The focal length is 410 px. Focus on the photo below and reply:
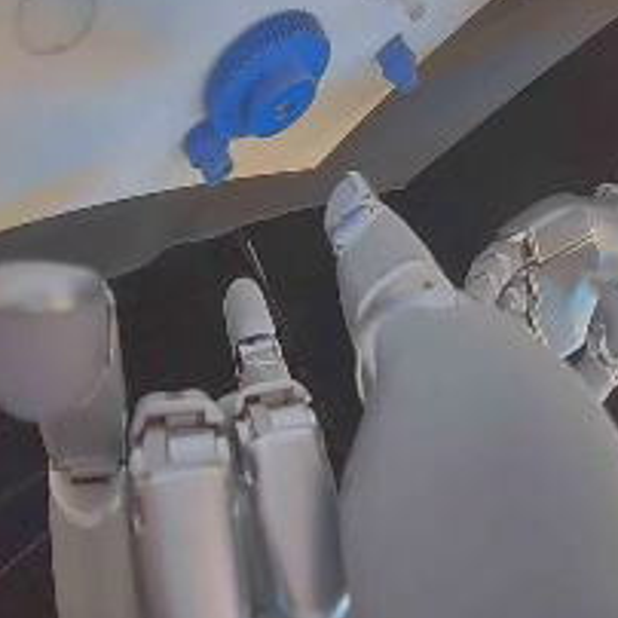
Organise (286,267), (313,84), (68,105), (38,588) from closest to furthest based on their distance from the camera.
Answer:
(68,105), (313,84), (38,588), (286,267)

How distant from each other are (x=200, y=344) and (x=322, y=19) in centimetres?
79.4

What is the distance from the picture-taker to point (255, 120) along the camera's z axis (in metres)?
0.18

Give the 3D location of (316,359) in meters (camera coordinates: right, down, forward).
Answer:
(0.019, 0.104, 1.061)

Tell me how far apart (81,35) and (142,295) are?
804 mm

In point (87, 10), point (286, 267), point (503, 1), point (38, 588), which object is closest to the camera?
point (87, 10)

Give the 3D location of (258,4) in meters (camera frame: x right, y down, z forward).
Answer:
(-0.022, -0.095, 0.148)

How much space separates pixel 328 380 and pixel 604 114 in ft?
2.60

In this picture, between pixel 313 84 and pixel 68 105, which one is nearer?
pixel 68 105

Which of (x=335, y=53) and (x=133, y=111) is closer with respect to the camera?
(x=133, y=111)

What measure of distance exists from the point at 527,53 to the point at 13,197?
20.36 inches

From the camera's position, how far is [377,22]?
0.21 meters

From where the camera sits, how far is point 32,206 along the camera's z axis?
0.16 meters

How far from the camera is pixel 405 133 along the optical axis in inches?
17.95

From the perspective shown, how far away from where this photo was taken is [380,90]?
0.985 feet

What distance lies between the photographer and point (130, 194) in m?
0.21

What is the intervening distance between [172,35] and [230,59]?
3.1cm

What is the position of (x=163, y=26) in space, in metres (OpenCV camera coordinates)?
(-0.052, -0.078, 0.128)

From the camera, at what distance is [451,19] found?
24.9cm

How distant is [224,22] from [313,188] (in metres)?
0.30

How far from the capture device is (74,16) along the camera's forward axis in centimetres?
10.1

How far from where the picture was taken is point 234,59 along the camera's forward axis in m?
0.16

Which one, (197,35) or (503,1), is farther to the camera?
(503,1)
